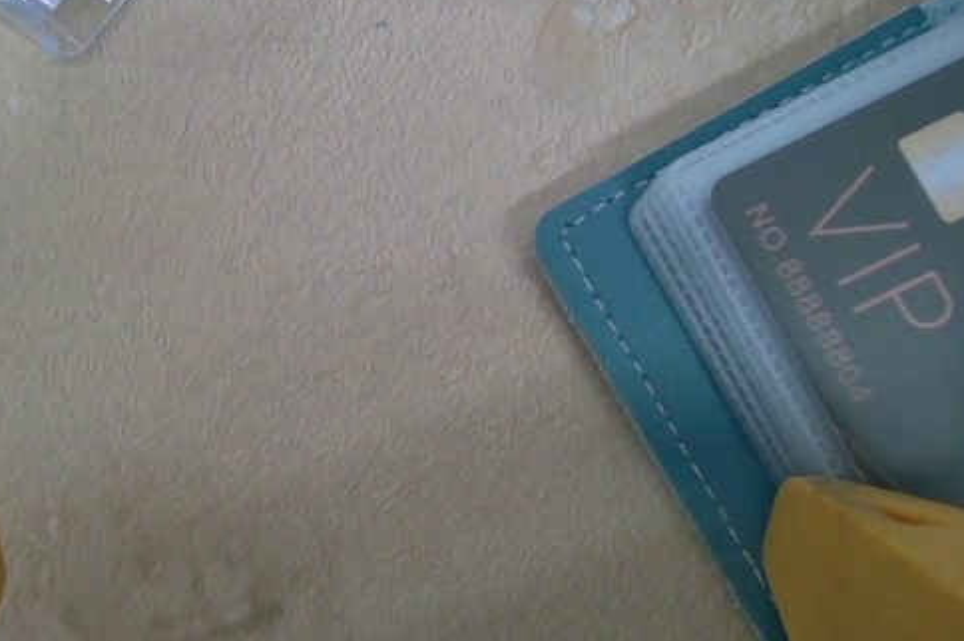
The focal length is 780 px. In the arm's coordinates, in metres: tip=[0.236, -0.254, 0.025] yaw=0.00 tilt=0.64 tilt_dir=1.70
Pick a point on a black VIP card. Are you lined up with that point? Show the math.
Black VIP card: pixel (869, 227)
Where the gripper would land if lowered straight down: (382, 506)
Gap right in the picture ≈ 0.059 m
Gap up in the picture ≈ 0.035 m
Picture right, in the arm's axes = (cos(yaw), sin(yaw)) = (cos(0.00), sin(0.00)) = (1.000, 0.000)
Picture up, in the arm's axes = (-sin(yaw), cos(yaw)) = (0.000, 1.000)
Move = gap right × picture right + gap up × picture up = 0.059 × (1.000, 0.000) + 0.035 × (0.000, 1.000) = (0.059, 0.035) m
New position = tip + move = (0.236, -0.254) + (0.059, 0.035) = (0.295, -0.219) m
Length of the move = √(0.059² + 0.035²) = 0.069 m
Lined up (within 0.02 m)? 0.069 ≥ 0.02, so no
